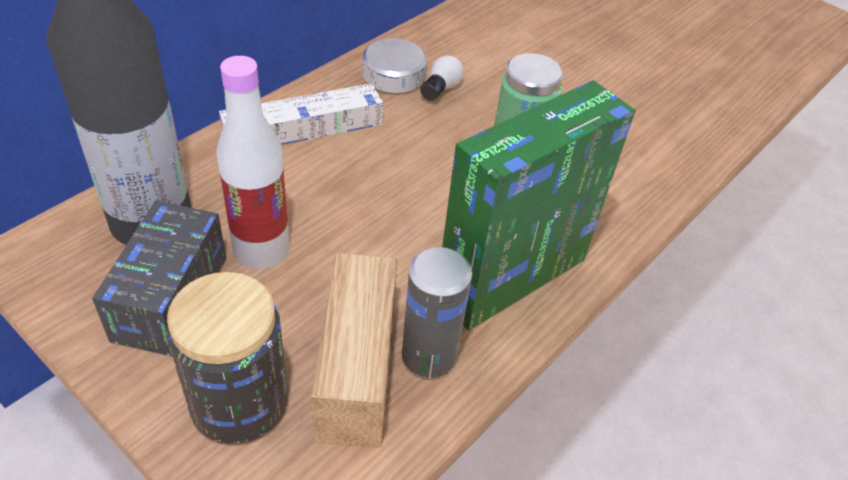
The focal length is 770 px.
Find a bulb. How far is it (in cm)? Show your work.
Pixel: (442, 77)
Endpoints: (423, 96), (458, 60)
Span in pixels = sqrt((458 - 423)^2 + (96 - 60)^2) = 50 px
Physical span ≈ 6.8 cm
Distance = focal length * physical span / span in pixels = 770 * 6.8 / 50 = 104.7 cm
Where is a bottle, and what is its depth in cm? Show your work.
Pixel: (251, 171)
Endpoints: (219, 166), (282, 157)
Span in pixels = sqrt((282 - 219)^2 + (166 - 157)^2) = 64 px
Physical span ≈ 5.8 cm
Distance = focal length * physical span / span in pixels = 770 * 5.8 / 64 = 69.8 cm
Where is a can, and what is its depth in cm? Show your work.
Pixel: (394, 65)
Endpoints: (363, 64), (425, 67)
Span in pixels = sqrt((425 - 363)^2 + (67 - 64)^2) = 62 px
Physical span ≈ 8.1 cm
Distance = focal length * physical span / span in pixels = 770 * 8.1 / 62 = 100.6 cm
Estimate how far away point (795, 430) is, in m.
1.540
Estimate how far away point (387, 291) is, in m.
0.699
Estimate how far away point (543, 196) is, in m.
0.687
